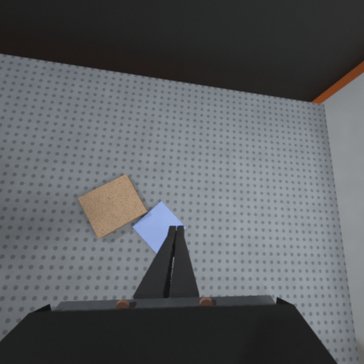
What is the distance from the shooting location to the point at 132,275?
14.13 inches

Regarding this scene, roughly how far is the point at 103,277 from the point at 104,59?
63.9 cm

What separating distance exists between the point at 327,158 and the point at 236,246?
0.42m

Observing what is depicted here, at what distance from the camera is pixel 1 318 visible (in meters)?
0.32

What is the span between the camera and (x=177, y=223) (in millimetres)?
386

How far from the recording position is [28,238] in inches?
14.12

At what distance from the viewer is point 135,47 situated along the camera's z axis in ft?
1.53

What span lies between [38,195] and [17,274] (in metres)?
0.18

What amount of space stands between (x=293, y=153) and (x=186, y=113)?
1.187ft

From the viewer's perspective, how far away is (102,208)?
362mm

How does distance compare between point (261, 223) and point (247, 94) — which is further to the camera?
point (247, 94)

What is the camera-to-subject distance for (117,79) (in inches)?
18.61

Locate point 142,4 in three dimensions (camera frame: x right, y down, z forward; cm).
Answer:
(-8.9, -41.2, 37.4)

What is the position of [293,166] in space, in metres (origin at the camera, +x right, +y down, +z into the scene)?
(0.353, -0.046, 0.463)

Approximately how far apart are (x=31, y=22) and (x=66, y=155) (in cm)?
36.5

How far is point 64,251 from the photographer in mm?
359

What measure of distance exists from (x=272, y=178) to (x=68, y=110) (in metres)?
0.61

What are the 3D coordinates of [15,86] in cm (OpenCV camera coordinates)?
(-44.9, -25.4, 43.8)

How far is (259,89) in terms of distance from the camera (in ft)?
1.86
